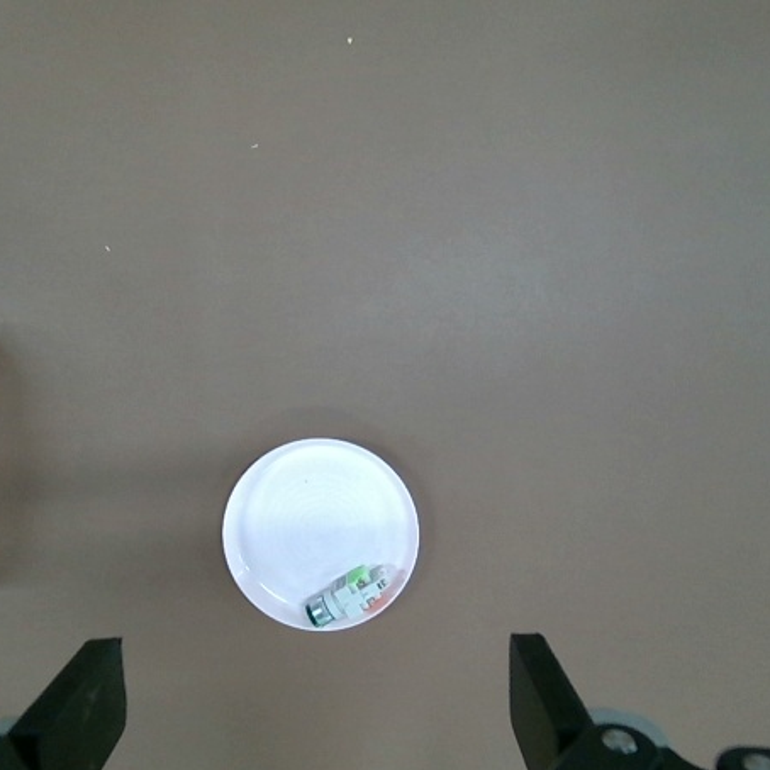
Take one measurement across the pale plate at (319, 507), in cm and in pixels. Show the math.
Actual size ≈ 18.4 cm
Opposite edges: (223, 535), (418, 535)
Apparent size = 418 - 223 = 195 px
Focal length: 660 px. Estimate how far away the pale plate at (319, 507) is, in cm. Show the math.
Distance from the camera = focal length * actual size / apparent size = 660 * 18.4 / 195 = 62.3 cm
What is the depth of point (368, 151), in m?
0.605
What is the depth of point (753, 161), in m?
0.601
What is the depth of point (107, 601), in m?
0.640
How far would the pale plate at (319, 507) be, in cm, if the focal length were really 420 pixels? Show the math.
Distance from the camera = focal length * actual size / apparent size = 420 * 18.4 / 195 = 39.6 cm
